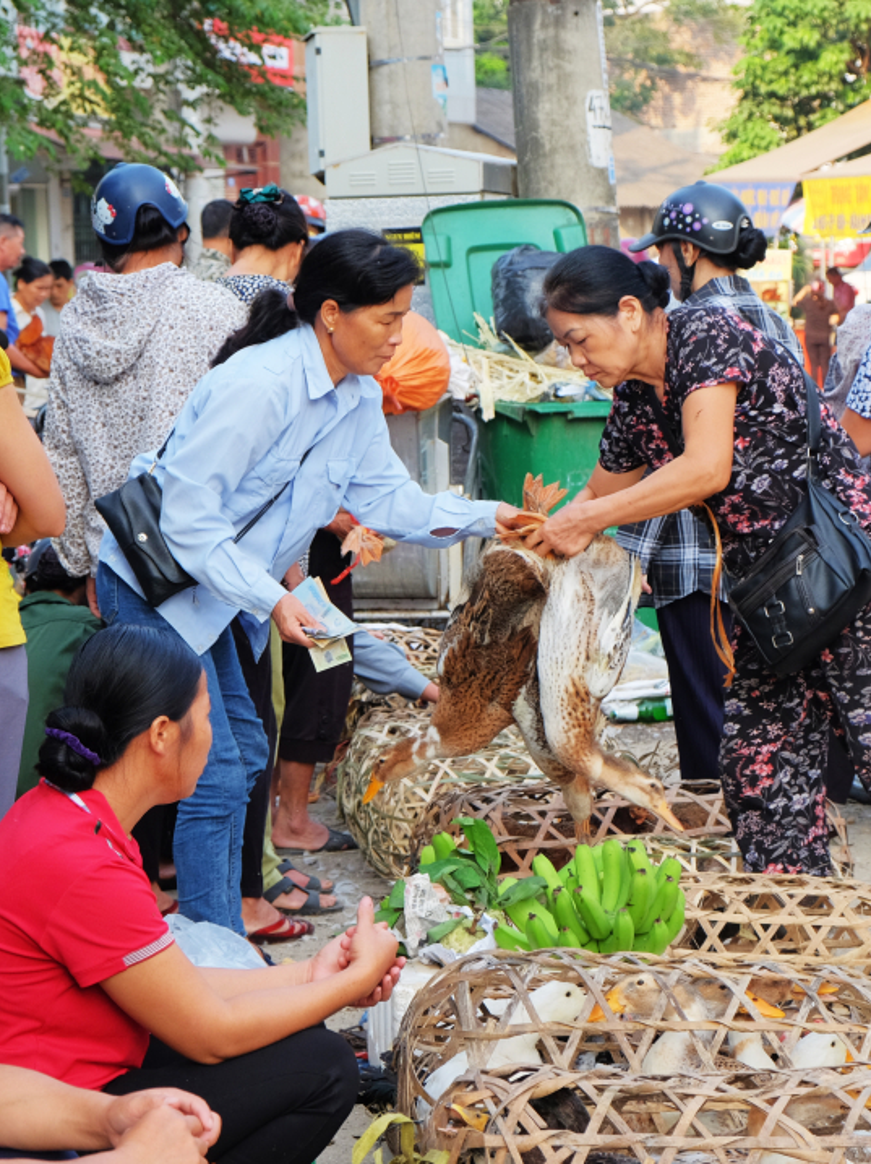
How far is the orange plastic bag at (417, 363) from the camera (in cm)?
573.4
